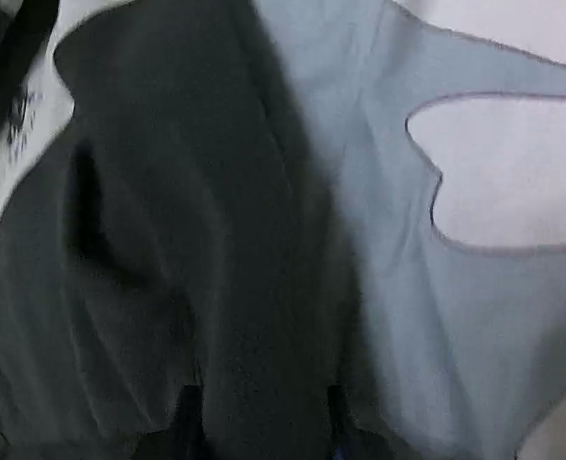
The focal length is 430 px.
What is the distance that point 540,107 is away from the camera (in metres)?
0.08

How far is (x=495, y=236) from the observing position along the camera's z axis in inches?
3.36

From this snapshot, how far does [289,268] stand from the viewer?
0.11m

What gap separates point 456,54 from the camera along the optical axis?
0.297 feet

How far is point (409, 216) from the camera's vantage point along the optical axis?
98 millimetres

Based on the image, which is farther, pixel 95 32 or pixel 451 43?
pixel 95 32

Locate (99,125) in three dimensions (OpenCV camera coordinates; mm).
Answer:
(-61, -37, 132)

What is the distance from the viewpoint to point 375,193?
104 mm

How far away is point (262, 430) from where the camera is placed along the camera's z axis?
9.3cm

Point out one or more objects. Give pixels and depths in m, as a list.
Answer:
- dark fleece (154,228): 0.126 m

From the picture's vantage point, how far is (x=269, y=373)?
9.8 centimetres

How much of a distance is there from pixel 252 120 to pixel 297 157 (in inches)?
0.66

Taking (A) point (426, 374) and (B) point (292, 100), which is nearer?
(A) point (426, 374)

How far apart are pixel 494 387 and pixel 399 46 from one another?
0.09 metres

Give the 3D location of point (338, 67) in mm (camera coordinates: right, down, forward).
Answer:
(15, -44, 110)

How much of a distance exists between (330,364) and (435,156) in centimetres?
6.0

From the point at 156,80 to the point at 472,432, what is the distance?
0.13m
